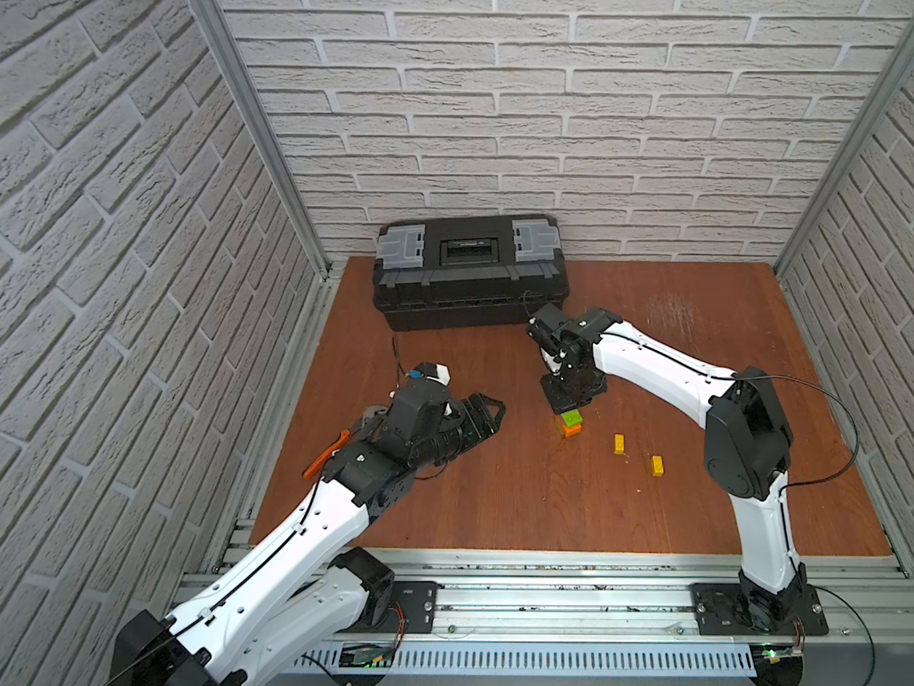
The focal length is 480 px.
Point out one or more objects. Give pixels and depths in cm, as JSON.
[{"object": "black plastic toolbox", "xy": [490, 269], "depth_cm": 98.3}]
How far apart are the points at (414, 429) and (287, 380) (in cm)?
63.6
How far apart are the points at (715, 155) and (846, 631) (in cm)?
88.3
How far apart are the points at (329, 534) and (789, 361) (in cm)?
97.0
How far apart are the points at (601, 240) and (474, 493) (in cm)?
67.5
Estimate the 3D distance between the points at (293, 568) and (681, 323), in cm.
91.1
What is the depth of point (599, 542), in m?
0.827
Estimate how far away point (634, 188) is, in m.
1.094
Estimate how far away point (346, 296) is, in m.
1.171
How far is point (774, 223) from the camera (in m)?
1.165
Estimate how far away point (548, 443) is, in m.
0.939
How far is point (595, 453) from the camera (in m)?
0.922
